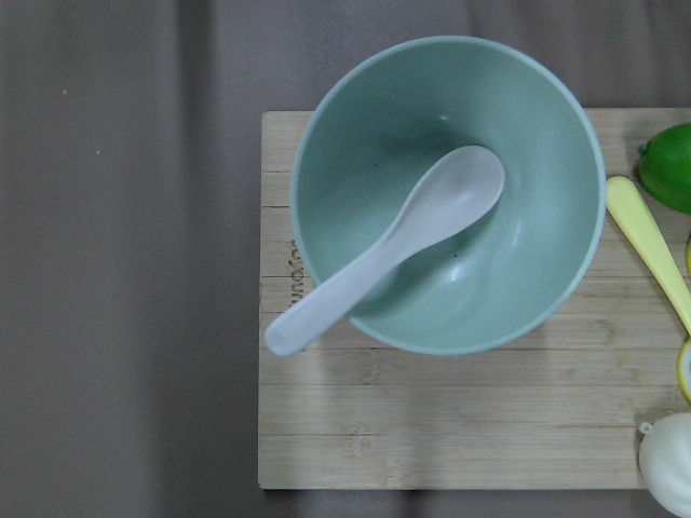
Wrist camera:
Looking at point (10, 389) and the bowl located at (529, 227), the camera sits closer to the bowl located at (529, 227).
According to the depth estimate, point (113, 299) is 32.9 centimetres from the camera.
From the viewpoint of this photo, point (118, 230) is 33.2 centimetres away.
